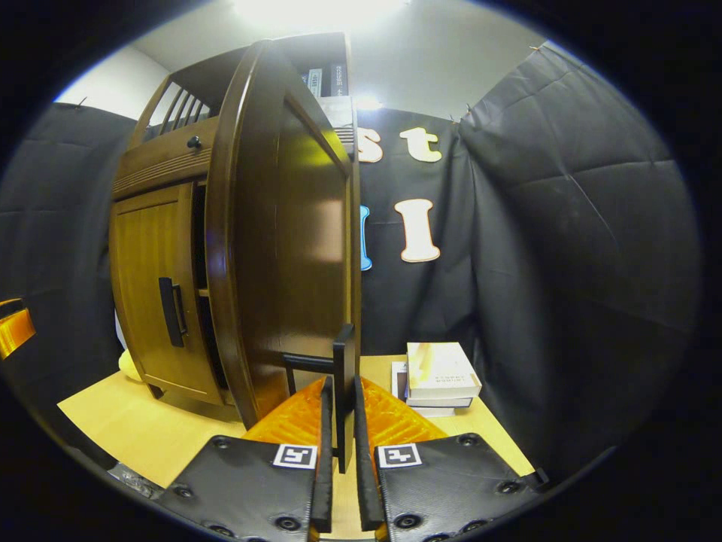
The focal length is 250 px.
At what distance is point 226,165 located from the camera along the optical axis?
0.303 feet

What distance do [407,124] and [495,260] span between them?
988 mm

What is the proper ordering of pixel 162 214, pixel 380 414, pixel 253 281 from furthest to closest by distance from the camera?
pixel 162 214 → pixel 253 281 → pixel 380 414

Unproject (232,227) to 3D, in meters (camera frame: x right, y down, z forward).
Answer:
(-0.059, -0.023, 0.099)

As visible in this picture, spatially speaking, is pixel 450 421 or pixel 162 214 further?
pixel 450 421

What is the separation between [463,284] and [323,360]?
3.493 feet

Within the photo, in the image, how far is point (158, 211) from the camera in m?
0.324

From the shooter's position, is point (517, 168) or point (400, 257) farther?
point (400, 257)

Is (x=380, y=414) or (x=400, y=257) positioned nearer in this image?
(x=380, y=414)

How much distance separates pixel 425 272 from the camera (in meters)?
1.111

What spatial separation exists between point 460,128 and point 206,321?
1553 mm

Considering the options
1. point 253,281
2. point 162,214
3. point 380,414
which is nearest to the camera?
point 380,414

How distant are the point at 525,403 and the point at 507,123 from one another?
121.3 centimetres

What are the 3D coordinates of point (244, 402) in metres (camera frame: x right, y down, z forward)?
(-0.064, 0.085, 0.107)

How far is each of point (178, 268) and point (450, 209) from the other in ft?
3.776

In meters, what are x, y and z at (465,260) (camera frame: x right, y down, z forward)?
(0.502, -0.057, 1.077)

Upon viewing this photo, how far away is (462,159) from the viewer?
3.587ft

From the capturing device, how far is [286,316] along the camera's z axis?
0.504 feet

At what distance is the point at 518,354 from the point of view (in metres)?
0.702

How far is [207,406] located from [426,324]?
3.265 ft

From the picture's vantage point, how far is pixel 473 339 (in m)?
1.016

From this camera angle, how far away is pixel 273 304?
13.7 cm

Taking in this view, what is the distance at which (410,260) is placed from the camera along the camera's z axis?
3.640ft
